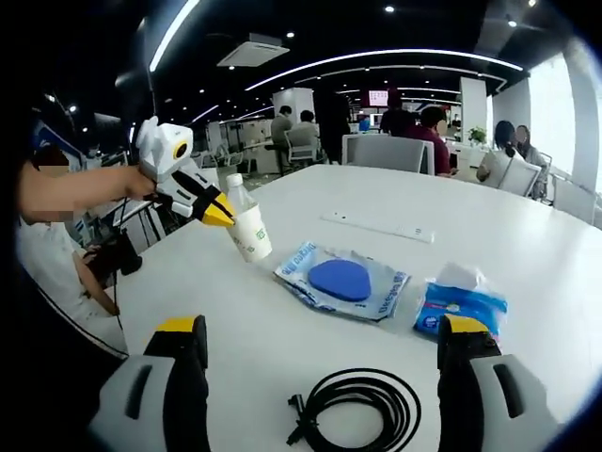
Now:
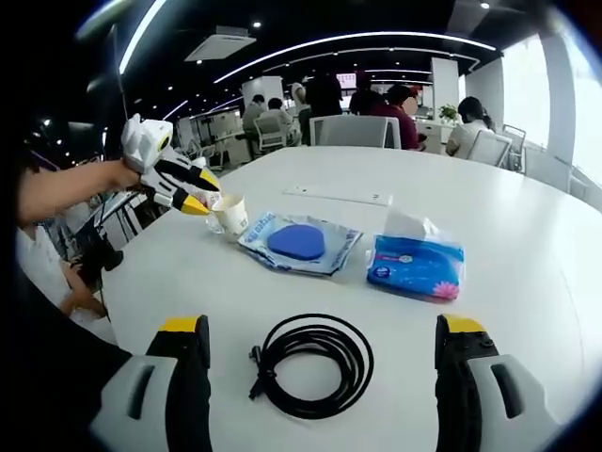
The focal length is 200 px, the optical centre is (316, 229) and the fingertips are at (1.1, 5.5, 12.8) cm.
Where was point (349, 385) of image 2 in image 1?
[391, 434]
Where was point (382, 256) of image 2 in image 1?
[430, 304]
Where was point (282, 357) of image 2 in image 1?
[325, 407]
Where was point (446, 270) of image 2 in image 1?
[489, 320]
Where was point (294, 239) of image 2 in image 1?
[338, 277]
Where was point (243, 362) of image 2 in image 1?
[282, 408]
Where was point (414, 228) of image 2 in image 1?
[466, 279]
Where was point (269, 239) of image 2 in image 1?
[310, 273]
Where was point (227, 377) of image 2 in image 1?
[263, 421]
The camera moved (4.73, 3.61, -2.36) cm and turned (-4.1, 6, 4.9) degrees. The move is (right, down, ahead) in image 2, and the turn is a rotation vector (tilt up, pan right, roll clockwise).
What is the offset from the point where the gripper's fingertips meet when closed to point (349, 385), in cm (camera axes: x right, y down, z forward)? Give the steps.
In image 1: (391, 434)
Lens distortion: too large to triangulate
Depth by eye ≈ 15.6 cm
Right of the camera ≈ 3.3 cm
Down from the camera ≈ 15.9 cm
Offset = (right, down, depth) − fingertips = (3.3, 15.9, 15.6) − (1.1, 5.5, 12.8) = (2.2, 10.4, 2.8) cm
Between the fingers? no
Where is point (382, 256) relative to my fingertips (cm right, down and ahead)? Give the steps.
In image 1: (430, 304)
Lens distortion: too large to triangulate
Depth by eye ≈ 27.2 cm
Right of the camera ≈ 9.4 cm
Down from the camera ≈ 3.8 cm
Offset = (right, down, depth) − fingertips = (9.4, 3.8, 27.2) − (1.1, 5.5, 12.8) = (8.3, -1.7, 14.4) cm
Between the fingers? no
